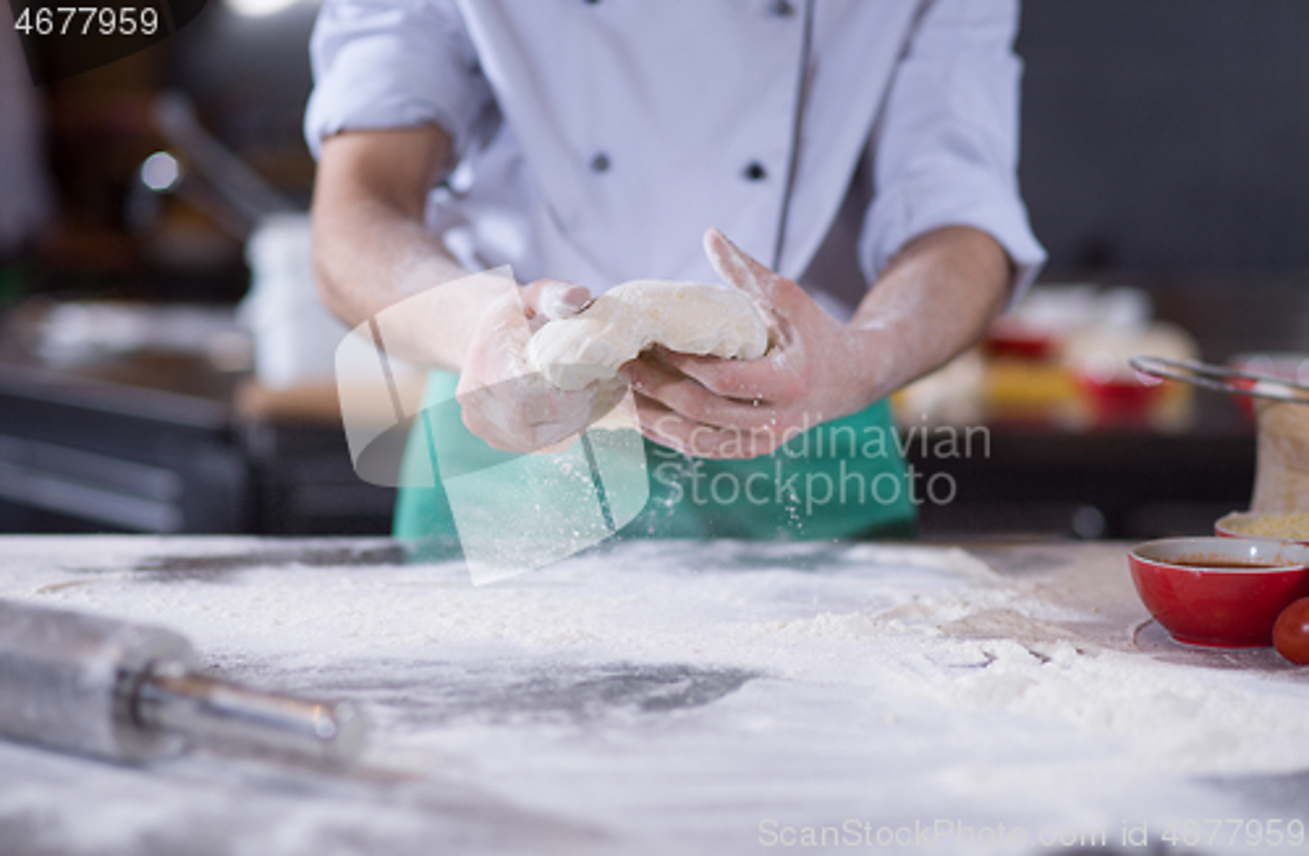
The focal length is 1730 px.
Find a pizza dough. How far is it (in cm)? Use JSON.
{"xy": [647, 328], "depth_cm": 122.1}
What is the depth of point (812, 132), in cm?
156.7
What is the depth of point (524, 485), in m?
1.331
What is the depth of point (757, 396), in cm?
127.2
